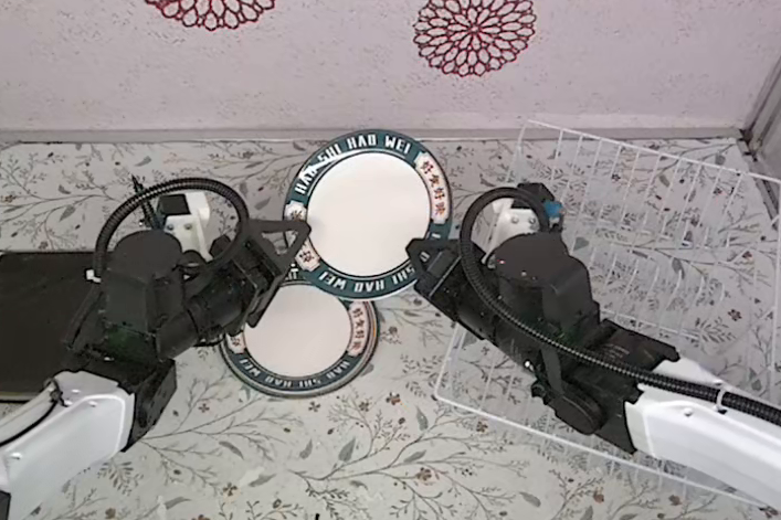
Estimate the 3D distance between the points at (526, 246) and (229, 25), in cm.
64.4
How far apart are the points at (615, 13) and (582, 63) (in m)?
0.090
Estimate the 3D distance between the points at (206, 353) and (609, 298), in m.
0.519
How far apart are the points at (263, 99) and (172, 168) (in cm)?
17.0
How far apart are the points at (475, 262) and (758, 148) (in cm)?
78.8
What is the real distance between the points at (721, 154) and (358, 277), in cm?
69.8
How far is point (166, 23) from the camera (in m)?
1.121
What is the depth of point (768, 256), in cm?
110.5
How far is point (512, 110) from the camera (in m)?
1.266
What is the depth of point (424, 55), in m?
1.188
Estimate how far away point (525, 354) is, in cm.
66.6
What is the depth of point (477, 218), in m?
0.673
